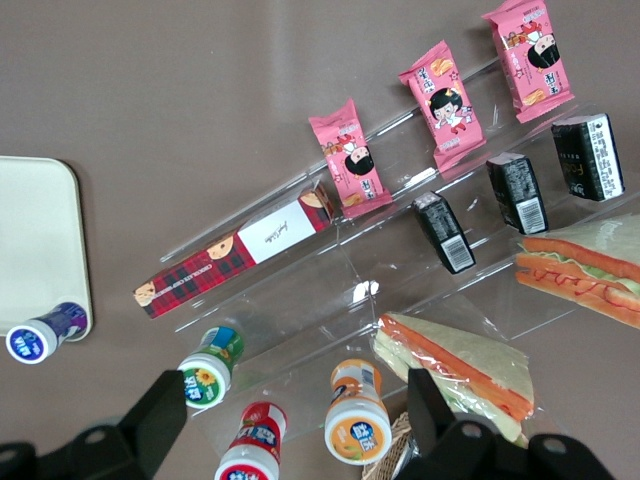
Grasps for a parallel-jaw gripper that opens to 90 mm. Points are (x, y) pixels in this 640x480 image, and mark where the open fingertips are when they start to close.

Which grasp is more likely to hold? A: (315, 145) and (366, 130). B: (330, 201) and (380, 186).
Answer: A

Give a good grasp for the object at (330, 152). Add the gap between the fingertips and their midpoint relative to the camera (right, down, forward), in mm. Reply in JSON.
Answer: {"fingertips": [[320, 155], [368, 135]], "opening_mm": 61, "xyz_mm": [23, -111, 451]}

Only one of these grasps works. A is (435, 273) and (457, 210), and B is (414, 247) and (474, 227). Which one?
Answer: B

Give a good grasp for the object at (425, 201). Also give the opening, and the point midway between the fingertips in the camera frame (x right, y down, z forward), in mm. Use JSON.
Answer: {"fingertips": [[417, 242], [464, 218]], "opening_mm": 52, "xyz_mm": [117, -10, 388]}

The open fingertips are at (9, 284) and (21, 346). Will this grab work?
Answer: No

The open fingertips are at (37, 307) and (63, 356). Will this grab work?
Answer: Yes

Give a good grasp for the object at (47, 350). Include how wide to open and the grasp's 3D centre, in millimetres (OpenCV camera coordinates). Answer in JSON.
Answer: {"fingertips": [[27, 311], [62, 355]], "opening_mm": 75, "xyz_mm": [-377, 126, 514]}

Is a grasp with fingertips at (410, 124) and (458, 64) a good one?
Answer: Yes

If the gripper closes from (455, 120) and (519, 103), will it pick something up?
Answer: No

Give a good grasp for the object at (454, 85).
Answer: [[412, 124], [469, 96]]

